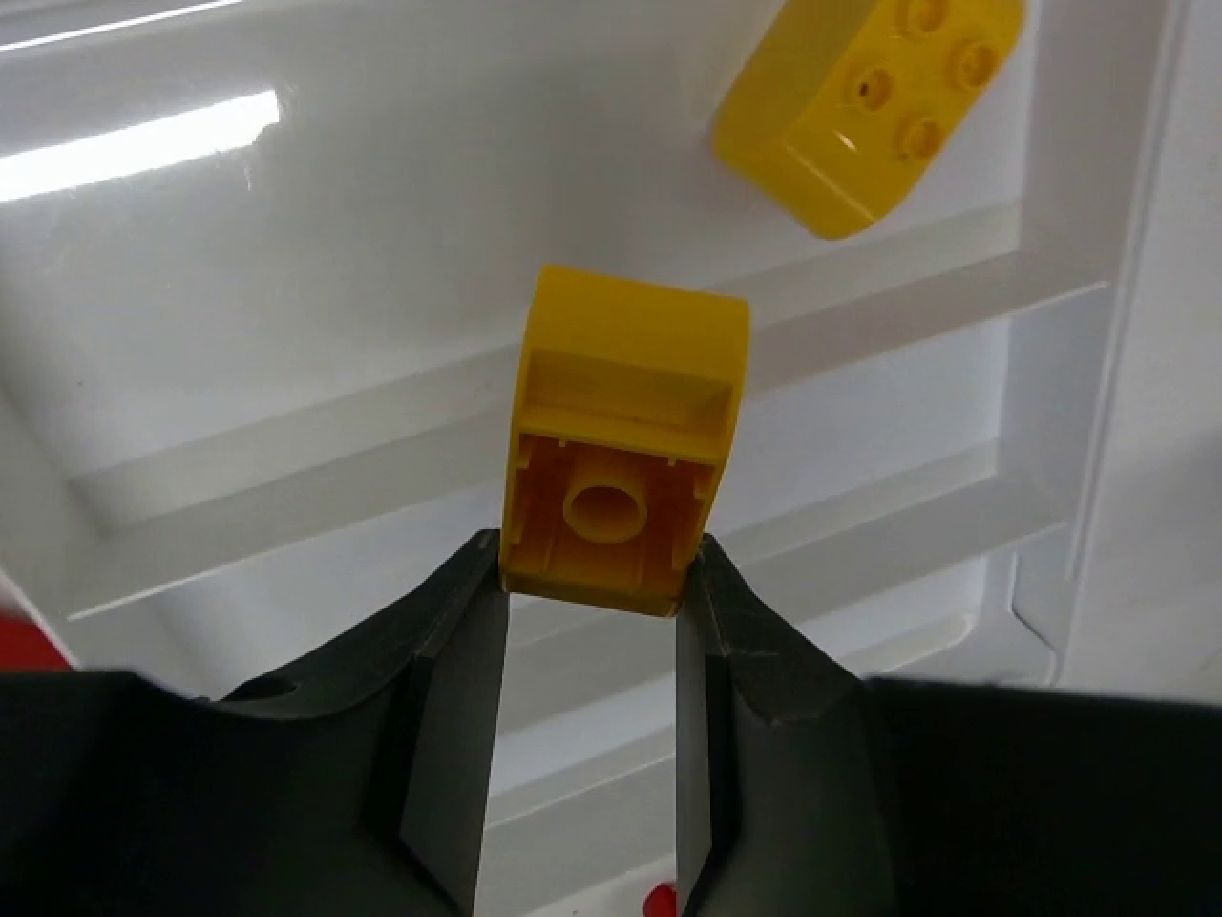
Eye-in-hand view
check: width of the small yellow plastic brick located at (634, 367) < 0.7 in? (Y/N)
N.
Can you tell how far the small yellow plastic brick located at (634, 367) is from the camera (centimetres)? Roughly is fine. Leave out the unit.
10
